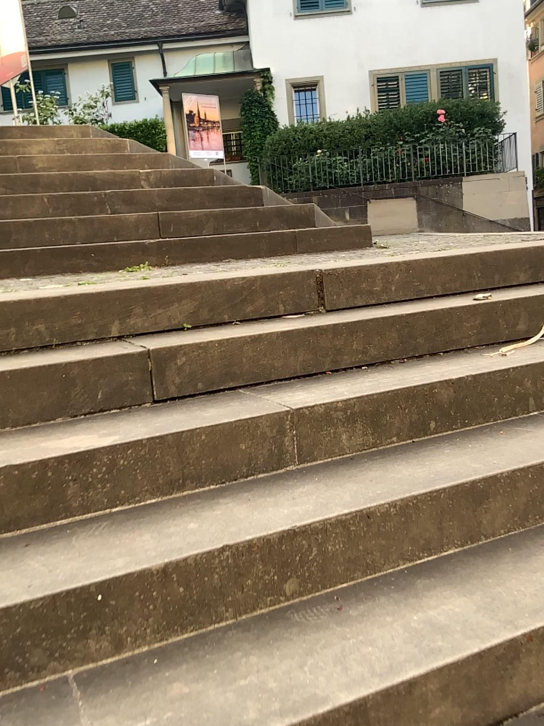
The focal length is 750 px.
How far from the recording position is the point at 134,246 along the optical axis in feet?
12.6

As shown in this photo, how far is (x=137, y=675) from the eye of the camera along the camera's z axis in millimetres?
1274

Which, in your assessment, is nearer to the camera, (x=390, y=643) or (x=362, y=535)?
(x=390, y=643)

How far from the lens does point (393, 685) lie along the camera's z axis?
118 centimetres

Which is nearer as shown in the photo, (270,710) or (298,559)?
(270,710)

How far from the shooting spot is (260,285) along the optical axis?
2468 millimetres

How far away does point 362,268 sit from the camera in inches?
105

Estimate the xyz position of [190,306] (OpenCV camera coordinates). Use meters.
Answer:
(-0.26, -0.18, 2.33)

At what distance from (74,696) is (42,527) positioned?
0.41 metres

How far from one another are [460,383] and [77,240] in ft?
7.86

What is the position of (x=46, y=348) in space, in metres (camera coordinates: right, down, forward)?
(-0.64, -0.04, 2.12)

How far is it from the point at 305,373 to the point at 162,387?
0.43m

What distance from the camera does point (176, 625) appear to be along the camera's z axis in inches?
54.4

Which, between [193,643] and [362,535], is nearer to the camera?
[193,643]

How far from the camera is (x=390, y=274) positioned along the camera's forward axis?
105 inches

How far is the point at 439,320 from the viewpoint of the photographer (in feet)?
7.93

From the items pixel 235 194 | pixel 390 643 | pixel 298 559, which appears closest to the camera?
pixel 390 643

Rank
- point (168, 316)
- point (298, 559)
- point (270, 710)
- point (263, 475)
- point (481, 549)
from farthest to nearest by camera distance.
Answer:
point (168, 316), point (263, 475), point (481, 549), point (298, 559), point (270, 710)

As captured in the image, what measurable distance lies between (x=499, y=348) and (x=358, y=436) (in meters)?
0.67

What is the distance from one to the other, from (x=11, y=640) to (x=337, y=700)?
0.54 metres

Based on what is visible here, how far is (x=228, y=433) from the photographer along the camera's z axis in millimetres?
1764

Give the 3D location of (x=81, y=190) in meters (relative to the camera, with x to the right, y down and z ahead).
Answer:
(-1.14, -1.03, 4.42)

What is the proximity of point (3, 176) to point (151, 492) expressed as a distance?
3.42 metres
